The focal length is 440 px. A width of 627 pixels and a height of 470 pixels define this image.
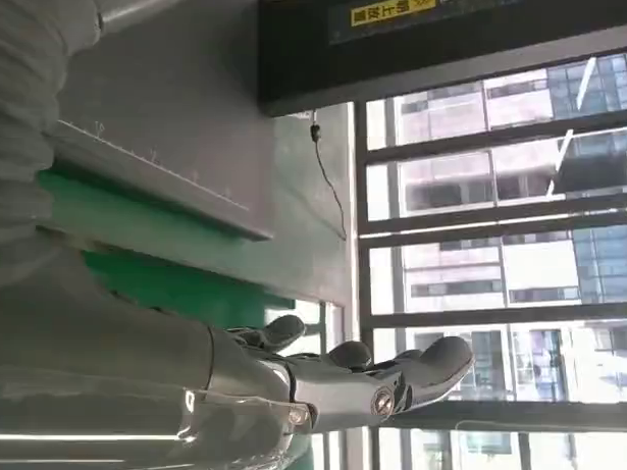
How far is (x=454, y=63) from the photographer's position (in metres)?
0.381

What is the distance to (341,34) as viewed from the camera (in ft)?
1.372

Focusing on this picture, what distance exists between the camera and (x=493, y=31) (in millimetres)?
376

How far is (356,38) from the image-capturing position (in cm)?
41.2

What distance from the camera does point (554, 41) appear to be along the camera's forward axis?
0.364m

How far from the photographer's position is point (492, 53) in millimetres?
373

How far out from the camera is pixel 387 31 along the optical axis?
40.2cm

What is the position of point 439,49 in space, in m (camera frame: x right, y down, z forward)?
(0.113, -0.166, 0.384)

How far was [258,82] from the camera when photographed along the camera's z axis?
17.26 inches

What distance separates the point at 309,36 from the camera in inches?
16.88
